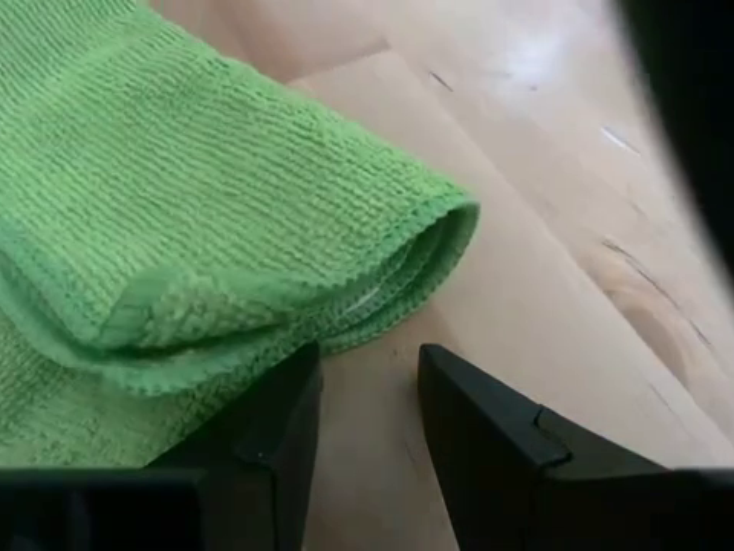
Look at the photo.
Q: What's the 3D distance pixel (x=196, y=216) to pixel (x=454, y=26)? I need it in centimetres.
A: About 12.2 centimetres
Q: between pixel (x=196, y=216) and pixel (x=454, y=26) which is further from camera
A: Pixel (x=454, y=26)
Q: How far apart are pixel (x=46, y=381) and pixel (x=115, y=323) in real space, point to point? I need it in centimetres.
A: About 2.5 centimetres
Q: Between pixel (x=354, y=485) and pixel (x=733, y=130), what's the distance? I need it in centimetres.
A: About 15.7 centimetres
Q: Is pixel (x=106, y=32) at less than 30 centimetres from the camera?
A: Yes
